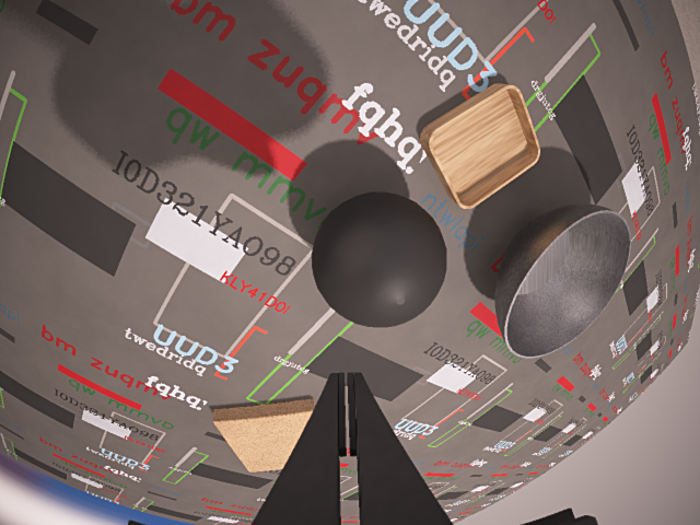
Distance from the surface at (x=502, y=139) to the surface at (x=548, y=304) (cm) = 16.7
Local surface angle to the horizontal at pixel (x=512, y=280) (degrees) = 79
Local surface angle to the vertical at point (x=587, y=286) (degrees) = 27
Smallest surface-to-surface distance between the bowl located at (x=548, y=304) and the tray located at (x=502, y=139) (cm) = 3.5
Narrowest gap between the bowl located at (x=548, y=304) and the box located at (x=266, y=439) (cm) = 17.6
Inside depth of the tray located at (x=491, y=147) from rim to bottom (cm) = 1.2
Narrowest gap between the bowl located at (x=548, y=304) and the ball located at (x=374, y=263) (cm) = 5.5
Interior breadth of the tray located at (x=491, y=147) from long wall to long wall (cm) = 5.5
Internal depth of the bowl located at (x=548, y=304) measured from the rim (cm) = 5.2
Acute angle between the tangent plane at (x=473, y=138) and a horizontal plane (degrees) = 0
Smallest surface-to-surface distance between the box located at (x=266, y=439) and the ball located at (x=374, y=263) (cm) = 14.1
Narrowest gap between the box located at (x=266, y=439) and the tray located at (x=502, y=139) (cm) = 21.6
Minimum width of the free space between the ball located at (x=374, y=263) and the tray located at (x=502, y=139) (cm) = 2.7
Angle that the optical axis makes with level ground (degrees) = 56
